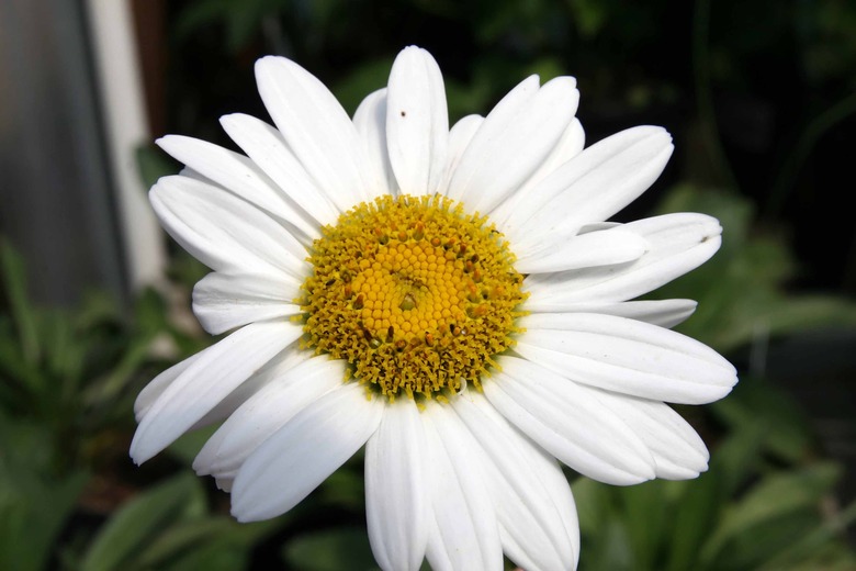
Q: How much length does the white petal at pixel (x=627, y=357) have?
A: approximately 2.6 centimeters
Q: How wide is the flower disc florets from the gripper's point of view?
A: approximately 2.5 centimeters
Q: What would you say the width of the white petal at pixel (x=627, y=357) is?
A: approximately 0.9 centimeters
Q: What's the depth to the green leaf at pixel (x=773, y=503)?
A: approximately 25.5 centimeters
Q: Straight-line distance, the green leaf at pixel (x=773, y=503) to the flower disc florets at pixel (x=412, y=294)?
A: approximately 12.2 centimeters
